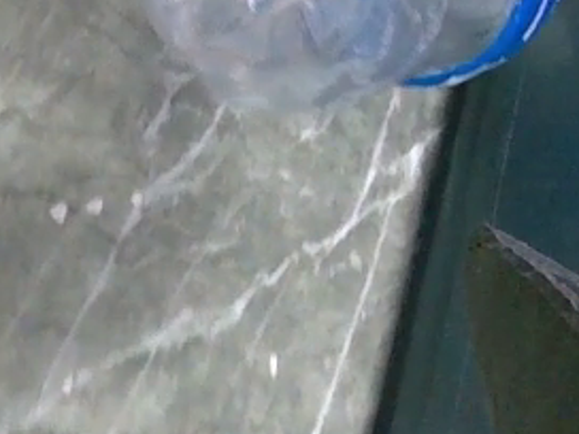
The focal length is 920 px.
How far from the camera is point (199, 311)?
0.741 ft

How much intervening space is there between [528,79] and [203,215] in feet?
0.539

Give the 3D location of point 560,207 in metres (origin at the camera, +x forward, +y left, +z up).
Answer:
(0.307, -0.088, 0.004)

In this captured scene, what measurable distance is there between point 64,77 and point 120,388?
0.069m

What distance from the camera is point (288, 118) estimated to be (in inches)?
10.20

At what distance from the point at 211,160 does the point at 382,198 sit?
0.098m

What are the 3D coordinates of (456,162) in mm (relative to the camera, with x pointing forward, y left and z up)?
(336, -60, 20)

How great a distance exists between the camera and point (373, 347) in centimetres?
30.9

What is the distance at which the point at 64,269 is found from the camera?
7.31 inches

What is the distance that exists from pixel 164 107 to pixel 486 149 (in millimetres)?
157

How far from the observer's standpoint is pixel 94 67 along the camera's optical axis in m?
0.191

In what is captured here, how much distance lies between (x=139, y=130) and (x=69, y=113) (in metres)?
0.022

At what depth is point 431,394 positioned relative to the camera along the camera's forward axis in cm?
29.7

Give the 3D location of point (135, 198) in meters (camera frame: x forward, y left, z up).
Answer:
(0.204, 0.035, 0.004)

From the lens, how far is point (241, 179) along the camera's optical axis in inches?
9.42

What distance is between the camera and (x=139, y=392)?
0.682 ft

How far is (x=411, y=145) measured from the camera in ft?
1.092
